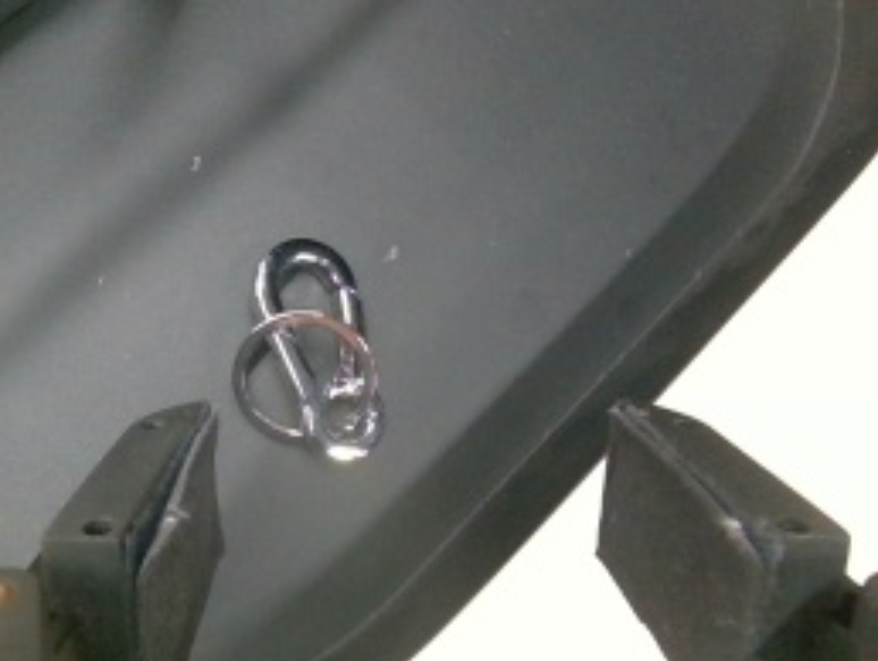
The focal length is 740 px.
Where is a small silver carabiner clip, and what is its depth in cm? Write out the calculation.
Location: (338, 400)
Endpoints: (284, 244), (315, 443)
Size in the image = √((315 − 284)² + (443 − 244)²) = 201 px
True size ≈ 4.5 cm
Distance = focal length × true size / size in the image = 740 × 4.5 / 201 = 16.6 cm
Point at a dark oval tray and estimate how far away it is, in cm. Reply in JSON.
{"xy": [1, 185], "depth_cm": 15.8}
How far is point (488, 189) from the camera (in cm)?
17.7
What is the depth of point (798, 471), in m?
0.185
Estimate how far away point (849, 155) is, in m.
0.176
